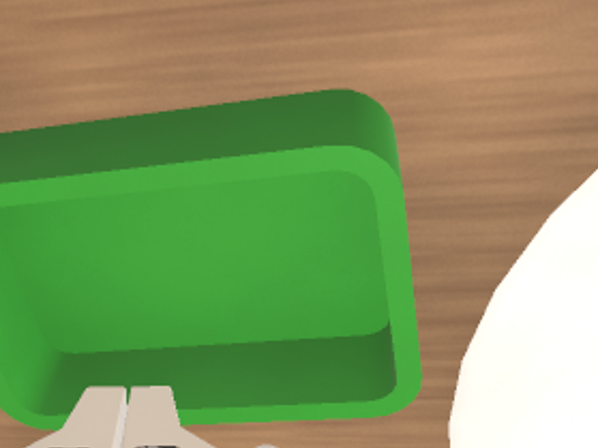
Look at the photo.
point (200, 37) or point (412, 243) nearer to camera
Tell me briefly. Of point (200, 37) and point (412, 243), the lower depth value goes to point (200, 37).
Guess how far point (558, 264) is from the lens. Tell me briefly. In camera coordinates, point (558, 264) has a depth of 15.7 cm.
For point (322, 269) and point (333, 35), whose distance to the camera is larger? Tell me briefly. Between point (333, 35) and point (322, 269), the one that lies farther from the camera is point (322, 269).
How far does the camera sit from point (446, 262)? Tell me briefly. Point (446, 262) has a depth from the camera of 18.2 cm.
